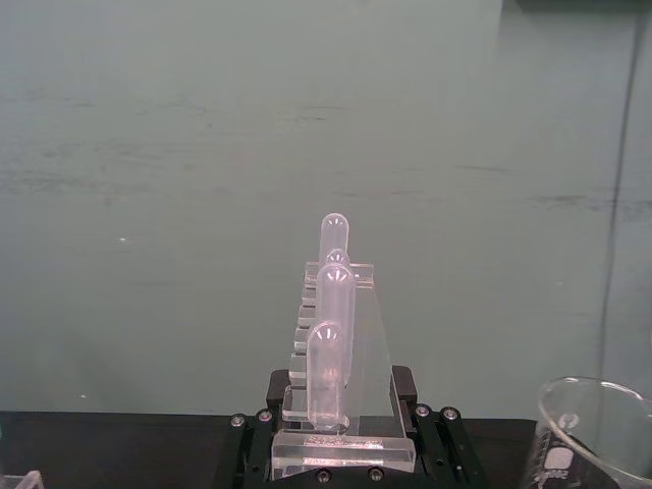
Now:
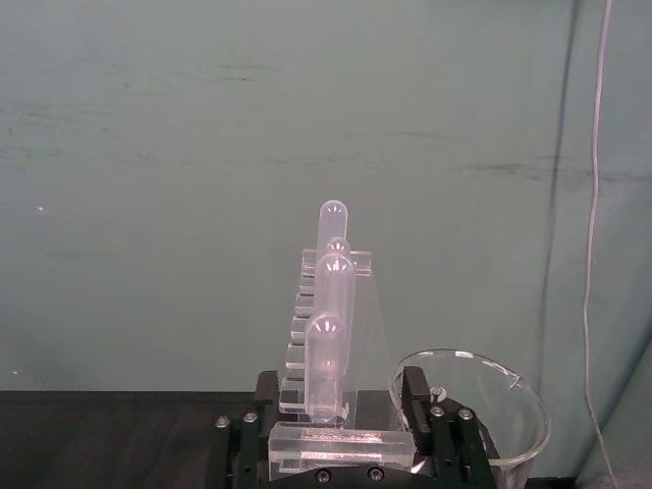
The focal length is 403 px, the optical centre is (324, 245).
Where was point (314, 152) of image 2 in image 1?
[382, 185]
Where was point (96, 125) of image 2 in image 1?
[179, 162]
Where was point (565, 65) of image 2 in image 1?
[625, 102]
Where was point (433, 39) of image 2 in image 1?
[498, 80]
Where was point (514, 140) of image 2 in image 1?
[575, 172]
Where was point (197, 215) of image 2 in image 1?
[267, 245]
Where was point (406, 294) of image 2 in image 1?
[465, 322]
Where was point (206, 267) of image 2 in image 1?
[272, 295]
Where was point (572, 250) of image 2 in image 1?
[631, 278]
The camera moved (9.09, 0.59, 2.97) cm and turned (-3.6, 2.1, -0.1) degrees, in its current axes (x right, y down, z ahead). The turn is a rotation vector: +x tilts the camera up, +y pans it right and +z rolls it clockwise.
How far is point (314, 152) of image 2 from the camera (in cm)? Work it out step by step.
In image 1: (382, 185)
Lens distortion: small
Corrected for the turn = (382, 185) rotated by (3.6, -2.1, 0.1) degrees = (368, 159)
Disparity in x = 368 - 314 = 54 px
Pixels from centre = 368 - 324 = 44 px
Depth = (focal length · move right - pixels from centre · move ahead) / disparity = (403 · 9.09 - 44 · 2.97) / 54 = (3663.27 - 130.68) / 54 = 3532.59 / 54 = 65.4 cm
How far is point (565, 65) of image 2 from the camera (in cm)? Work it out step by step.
In image 1: (625, 102)
Lens distortion: small
Corrected for the turn = (625, 102) rotated by (3.6, -2.1, 0.1) degrees = (610, 78)
Disparity in x = 610 - 565 = 45 px
Pixels from centre = 610 - 324 = 286 px
Depth = (focal length · move right - pixels from centre · move ahead) / disparity = (403 · 9.09 - 286 · 2.97) / 45 = (3663.27 - 849.42) / 45 = 2813.85 / 45 = 62.5 cm
